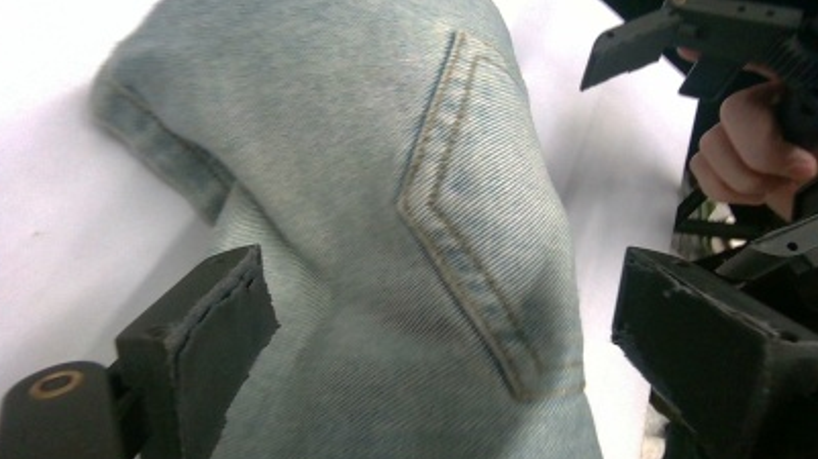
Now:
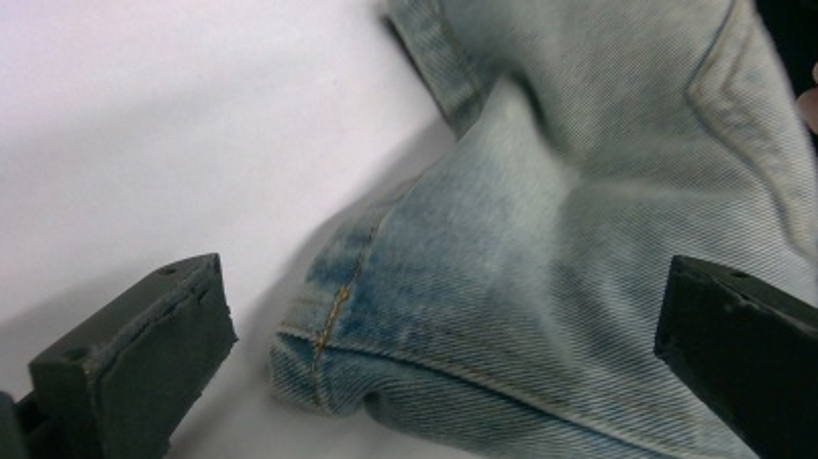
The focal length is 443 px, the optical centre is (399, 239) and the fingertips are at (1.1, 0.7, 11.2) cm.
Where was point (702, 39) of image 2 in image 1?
[405, 133]
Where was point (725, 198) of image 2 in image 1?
[440, 359]
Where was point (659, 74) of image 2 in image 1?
[369, 182]
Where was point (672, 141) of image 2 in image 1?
[397, 265]
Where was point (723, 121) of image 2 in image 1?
[436, 245]
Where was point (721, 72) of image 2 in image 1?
[427, 180]
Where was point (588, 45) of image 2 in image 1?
[291, 150]
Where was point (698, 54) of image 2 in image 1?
[402, 154]
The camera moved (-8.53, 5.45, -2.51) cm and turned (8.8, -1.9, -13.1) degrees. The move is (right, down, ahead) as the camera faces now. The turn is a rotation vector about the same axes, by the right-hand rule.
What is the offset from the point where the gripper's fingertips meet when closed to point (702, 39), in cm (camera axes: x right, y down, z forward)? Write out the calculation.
Same point in image 1: (405, 133)
Lens distortion: small
Corrected for the turn = (405, 133) rotated by (-8.8, 1.9, 13.1) degrees = (435, 208)
Disparity in x = 435 - 702 = -267 px
Pixels from centre = 435 - 399 = 36 px
Depth = (focal length × move right - pixels from centre × move ahead) / disparity = (443 × (-8.53) - 36 × (-2.51)) / (-267) = (-3778.79 - (-90.36)) / (-267) = -3688.43 / (-267) = 13.8 cm
Right of the camera = (x - centre x) × depth / focal length = (702 - 399) × 13.8 / 443 = 9.4 cm
Down from the camera = (y - centre y) × depth / focal length = (39 - 239) × 13.8 / 443 = -6.2 cm
Offset = (right, down, depth) - fingertips = (9.4, -6.2, 13.8) - (1.1, 0.7, 11.2) = (8.3, -6.9, 2.6) cm
Between the fingers? no
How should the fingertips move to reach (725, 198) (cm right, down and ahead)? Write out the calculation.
Same point in image 1: (440, 359)
Lens distortion: small
Corrected for the turn = (440, 359) rotated by (-8.8, 1.9, 13.1) degrees = (419, 444)
Disparity in x = 419 - 725 = -306 px
Pixels from centre = 419 - 399 = 20 px
Depth = (focal length × move right - pixels from centre × move ahead) / disparity = (443 × (-8.53) - 20 × (-2.51)) / (-306) = (-3778.79 - (-50.2)) / (-306) = -3728.59 / (-306) = 12.2 cm
Right of the camera = (x - centre x) × depth / focal length = (725 - 399) × 12.2 / 443 = 9.0 cm
Down from the camera = (y - centre y) × depth / focal length = (198 - 239) × 12.2 / 443 = -1.1 cm
Offset = (right, down, depth) - fingertips = (9.0, -1.1, 12.2) - (1.1, 0.7, 11.2) = (7.9, -1.8, 1.0) cm
Between the fingers? no
